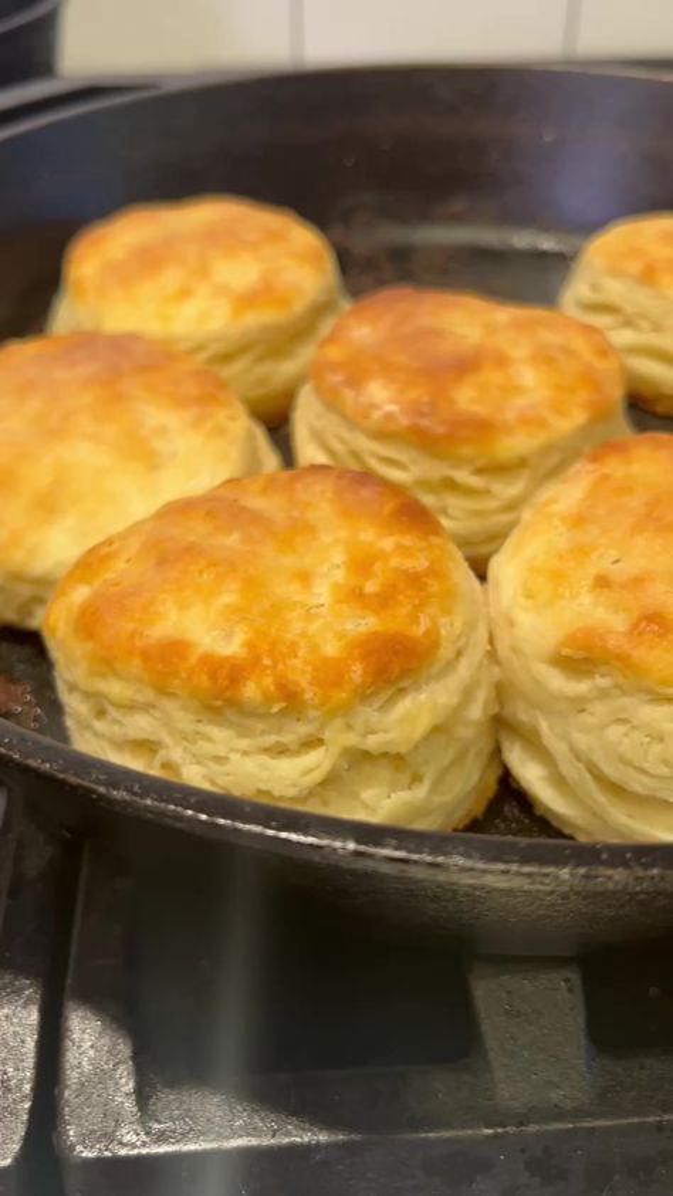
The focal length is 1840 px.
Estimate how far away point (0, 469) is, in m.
0.34
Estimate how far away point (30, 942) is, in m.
0.31
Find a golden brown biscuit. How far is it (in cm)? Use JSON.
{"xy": [288, 651], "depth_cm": 28.6}
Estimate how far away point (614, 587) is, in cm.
29.7
